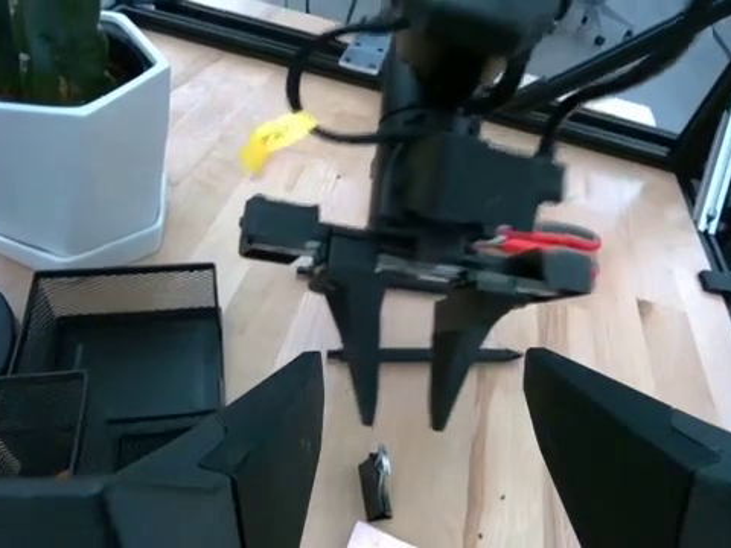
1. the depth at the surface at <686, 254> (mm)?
I'd estimate 494 mm.
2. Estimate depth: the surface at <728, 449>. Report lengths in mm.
The depth is 60 mm.
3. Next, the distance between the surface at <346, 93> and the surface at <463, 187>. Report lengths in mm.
My estimate is 452 mm.
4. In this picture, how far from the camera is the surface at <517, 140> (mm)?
Approximately 593 mm.
